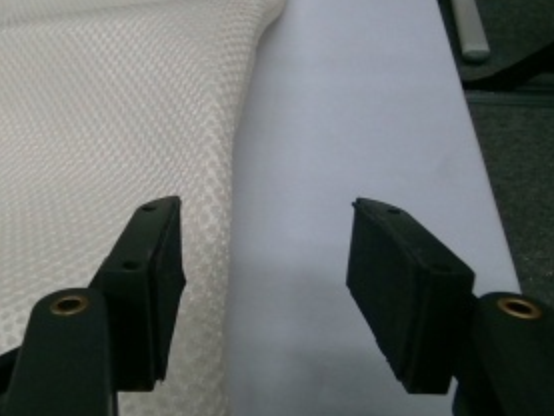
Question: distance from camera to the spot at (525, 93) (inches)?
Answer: Roughly 45.0 inches.

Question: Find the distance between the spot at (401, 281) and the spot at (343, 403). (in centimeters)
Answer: Roughly 5.7 centimeters.

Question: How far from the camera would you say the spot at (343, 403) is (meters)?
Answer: Roughly 0.120 meters.

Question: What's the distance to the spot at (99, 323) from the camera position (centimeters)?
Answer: Roughly 6.2 centimeters.

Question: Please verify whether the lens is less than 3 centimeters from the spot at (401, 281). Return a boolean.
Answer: False

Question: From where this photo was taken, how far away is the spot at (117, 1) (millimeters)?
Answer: Roughly 263 millimeters.

